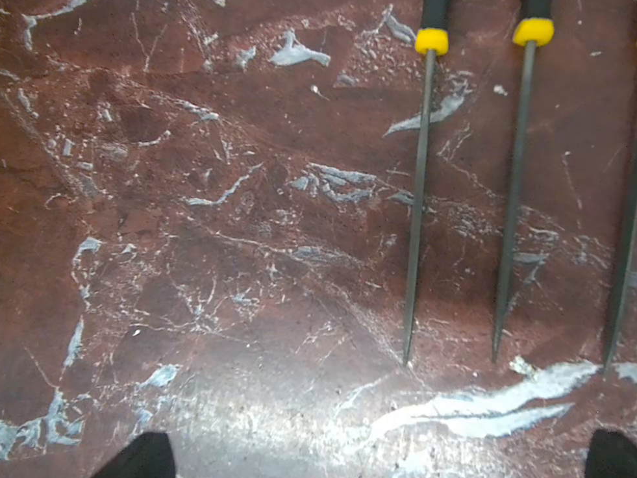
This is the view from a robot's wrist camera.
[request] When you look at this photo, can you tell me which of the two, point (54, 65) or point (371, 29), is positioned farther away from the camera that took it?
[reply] point (54, 65)
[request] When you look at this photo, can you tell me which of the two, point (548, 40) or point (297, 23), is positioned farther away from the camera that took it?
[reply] point (297, 23)
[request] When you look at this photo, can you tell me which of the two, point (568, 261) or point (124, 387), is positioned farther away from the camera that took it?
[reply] point (124, 387)
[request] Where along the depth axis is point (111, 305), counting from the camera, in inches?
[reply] 8.3 inches
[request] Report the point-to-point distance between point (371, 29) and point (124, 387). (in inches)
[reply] 7.1 inches
